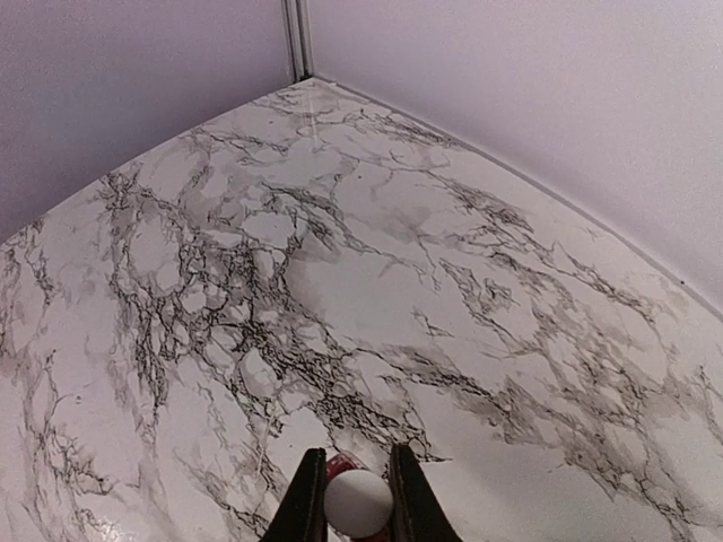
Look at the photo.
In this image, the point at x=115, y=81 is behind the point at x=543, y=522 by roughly 252 mm.
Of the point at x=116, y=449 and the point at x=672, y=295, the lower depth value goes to the point at x=116, y=449.
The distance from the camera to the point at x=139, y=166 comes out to 450 mm.
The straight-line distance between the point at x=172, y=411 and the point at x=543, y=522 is 255 mm.
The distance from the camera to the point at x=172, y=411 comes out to 241 mm.
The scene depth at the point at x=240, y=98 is 593 mm.
